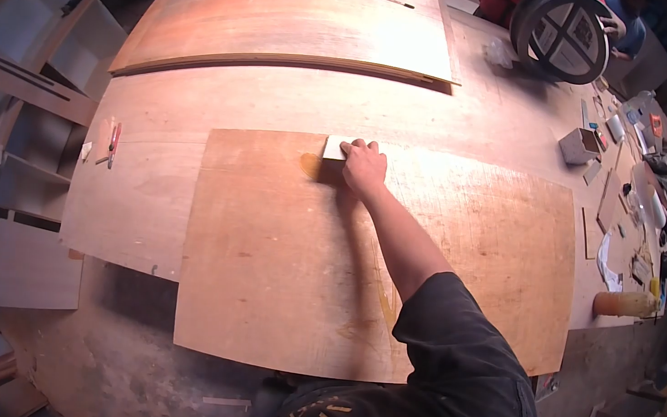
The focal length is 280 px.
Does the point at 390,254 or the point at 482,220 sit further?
the point at 482,220

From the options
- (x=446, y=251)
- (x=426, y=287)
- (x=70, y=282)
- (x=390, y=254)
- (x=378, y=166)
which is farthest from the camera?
(x=70, y=282)

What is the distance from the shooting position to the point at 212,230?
65.3 cm

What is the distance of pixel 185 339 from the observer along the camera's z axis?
1.914 ft

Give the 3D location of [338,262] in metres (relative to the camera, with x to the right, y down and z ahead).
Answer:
(0.012, 0.125, 0.643)

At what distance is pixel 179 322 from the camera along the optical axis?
0.594m

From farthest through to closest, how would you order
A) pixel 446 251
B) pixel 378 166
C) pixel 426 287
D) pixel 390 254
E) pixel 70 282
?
pixel 70 282, pixel 446 251, pixel 378 166, pixel 390 254, pixel 426 287

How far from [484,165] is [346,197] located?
42.1 centimetres

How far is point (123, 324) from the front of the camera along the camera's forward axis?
1300mm

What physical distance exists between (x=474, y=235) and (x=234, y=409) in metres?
1.521

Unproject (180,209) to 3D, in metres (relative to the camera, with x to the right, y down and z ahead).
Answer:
(-0.413, -0.005, 0.678)

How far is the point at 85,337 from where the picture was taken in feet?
4.040

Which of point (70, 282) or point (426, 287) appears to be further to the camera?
point (70, 282)

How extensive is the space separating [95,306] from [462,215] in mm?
2137

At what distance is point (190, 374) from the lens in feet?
4.151

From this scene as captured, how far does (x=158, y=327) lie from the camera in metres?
1.328

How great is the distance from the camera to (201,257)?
639 millimetres

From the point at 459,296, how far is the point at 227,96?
31.28 inches

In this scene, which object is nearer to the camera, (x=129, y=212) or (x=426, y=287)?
(x=426, y=287)

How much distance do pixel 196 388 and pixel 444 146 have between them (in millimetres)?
1734

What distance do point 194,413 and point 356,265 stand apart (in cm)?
151.2

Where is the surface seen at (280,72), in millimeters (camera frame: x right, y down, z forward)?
(-154, -424, 782)

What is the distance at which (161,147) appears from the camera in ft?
2.396
